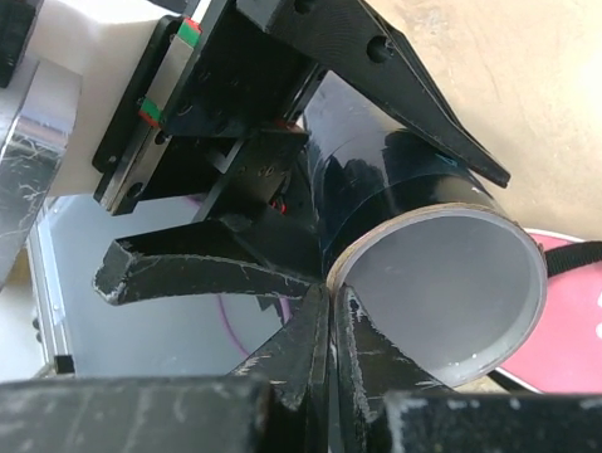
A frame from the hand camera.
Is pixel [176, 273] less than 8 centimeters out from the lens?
No

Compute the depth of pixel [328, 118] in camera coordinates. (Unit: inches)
Around 8.6 inches

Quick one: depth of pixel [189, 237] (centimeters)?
Around 17.5 centimeters

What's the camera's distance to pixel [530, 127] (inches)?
Around 14.9 inches

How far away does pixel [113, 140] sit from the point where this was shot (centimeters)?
Around 14.4 centimeters

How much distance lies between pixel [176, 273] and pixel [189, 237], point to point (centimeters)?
Around 1.6 centimeters

